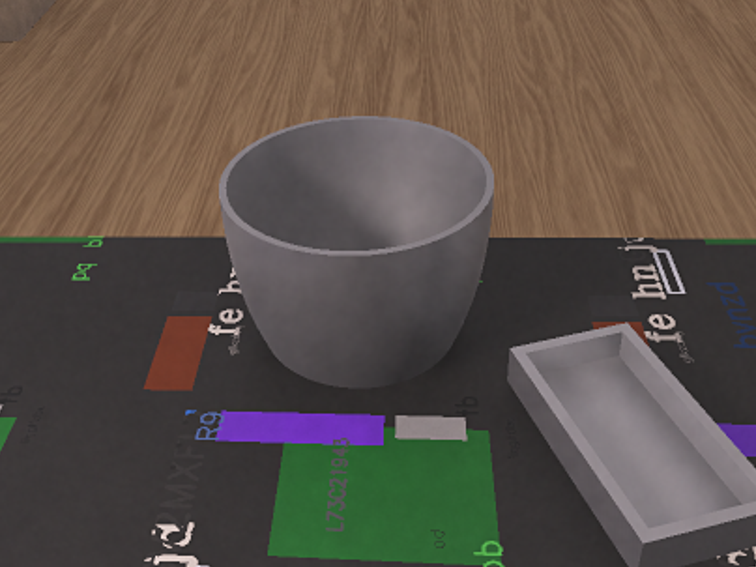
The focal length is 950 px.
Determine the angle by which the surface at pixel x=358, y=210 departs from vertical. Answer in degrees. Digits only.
12
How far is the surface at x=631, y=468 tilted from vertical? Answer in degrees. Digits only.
90
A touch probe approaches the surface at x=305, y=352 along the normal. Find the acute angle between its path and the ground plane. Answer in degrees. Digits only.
15
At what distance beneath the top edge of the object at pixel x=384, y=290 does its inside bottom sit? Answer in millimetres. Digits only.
77
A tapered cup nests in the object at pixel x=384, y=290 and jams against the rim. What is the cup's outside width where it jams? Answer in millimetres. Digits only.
111
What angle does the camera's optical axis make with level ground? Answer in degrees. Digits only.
37
